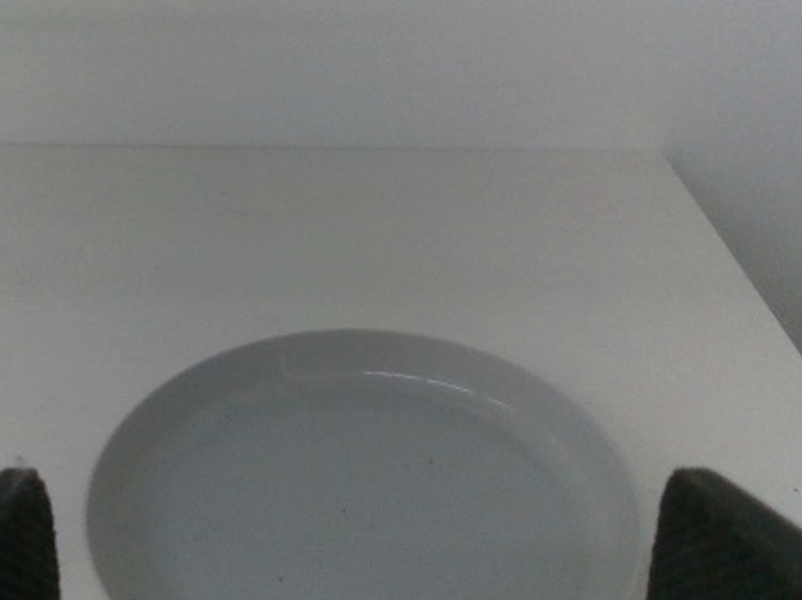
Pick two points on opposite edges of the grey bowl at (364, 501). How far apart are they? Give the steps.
Actual size ≈ 18.7 cm
Opposite edges: (88, 502), (637, 502)
Size in pixels = 637 - 88 = 549 px
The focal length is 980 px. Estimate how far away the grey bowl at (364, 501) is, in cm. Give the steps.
Distance = focal length · actual size / size in pixels = 980 · 18.7 / 549 = 33.4 cm
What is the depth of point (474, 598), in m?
0.318
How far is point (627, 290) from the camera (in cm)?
49.5
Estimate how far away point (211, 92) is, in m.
0.621
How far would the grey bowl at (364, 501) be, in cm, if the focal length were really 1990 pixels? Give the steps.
Distance = focal length · actual size / size in pixels = 1990 · 18.7 / 549 = 67.8 cm
